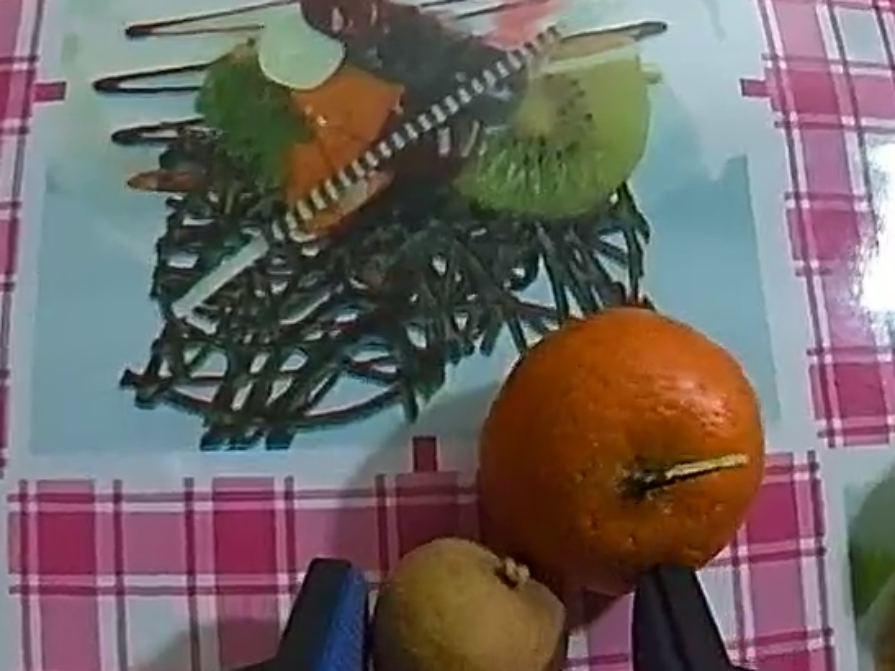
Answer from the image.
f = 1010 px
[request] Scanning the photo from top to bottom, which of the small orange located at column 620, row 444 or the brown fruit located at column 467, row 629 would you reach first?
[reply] the small orange
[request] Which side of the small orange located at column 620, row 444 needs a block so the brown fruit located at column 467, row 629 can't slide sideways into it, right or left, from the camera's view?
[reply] left
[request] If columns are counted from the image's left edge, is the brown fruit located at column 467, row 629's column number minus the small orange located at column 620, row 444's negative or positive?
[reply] negative
